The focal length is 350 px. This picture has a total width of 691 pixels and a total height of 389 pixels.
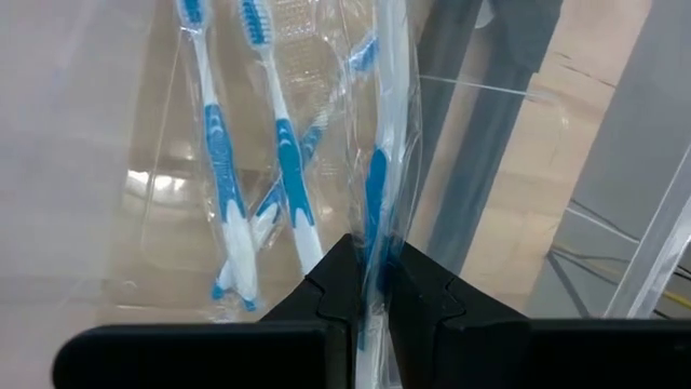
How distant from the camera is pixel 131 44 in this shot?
164 millimetres

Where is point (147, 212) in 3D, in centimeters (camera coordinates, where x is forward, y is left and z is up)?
(18.7, 10.5, -1.1)

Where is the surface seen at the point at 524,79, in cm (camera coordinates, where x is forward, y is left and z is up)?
(23.3, -12.1, 7.5)

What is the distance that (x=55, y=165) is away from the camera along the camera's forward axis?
16.8cm

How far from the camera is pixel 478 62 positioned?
0.731ft

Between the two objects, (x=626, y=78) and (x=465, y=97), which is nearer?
(x=465, y=97)

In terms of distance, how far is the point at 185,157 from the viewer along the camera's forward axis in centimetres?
18.5

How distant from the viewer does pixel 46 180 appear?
169 millimetres

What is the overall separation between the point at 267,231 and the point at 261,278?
32 mm

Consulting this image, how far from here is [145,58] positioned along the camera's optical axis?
16.7cm

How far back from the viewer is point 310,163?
20.0 centimetres

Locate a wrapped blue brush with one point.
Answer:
(375,205)

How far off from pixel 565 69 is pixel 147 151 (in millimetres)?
286

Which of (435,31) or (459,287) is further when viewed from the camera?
(435,31)

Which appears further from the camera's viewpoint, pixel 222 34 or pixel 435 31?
pixel 435 31

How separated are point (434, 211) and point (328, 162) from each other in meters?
0.090

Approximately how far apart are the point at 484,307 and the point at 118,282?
20.1 cm

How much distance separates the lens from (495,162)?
250 millimetres
